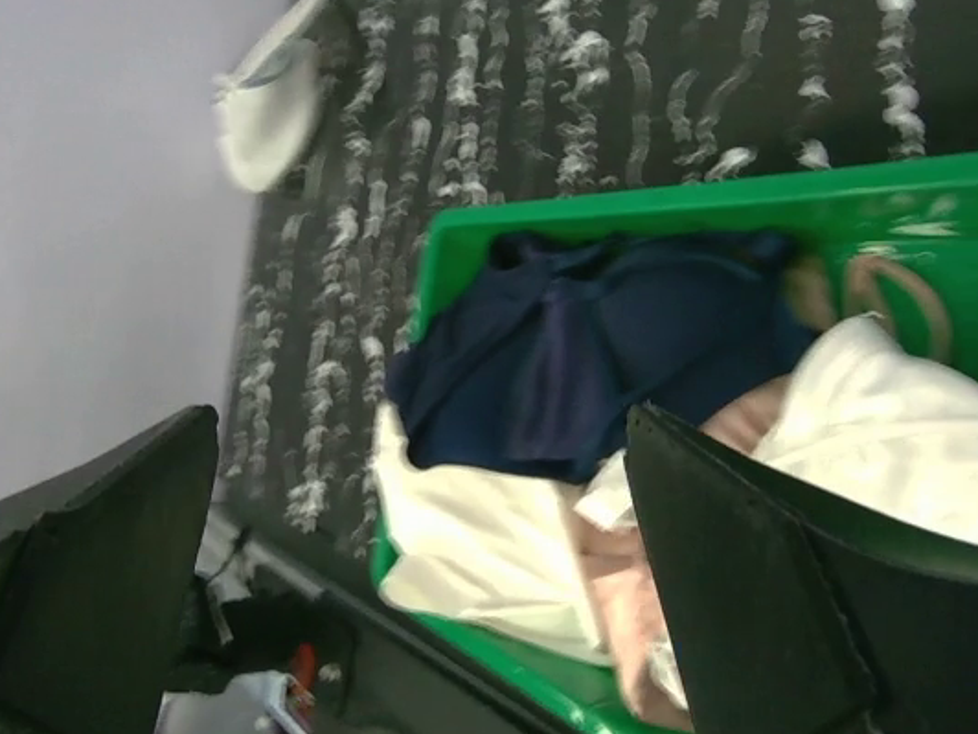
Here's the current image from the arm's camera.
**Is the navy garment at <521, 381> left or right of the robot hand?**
right

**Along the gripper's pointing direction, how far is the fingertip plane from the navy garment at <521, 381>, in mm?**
around 138 mm

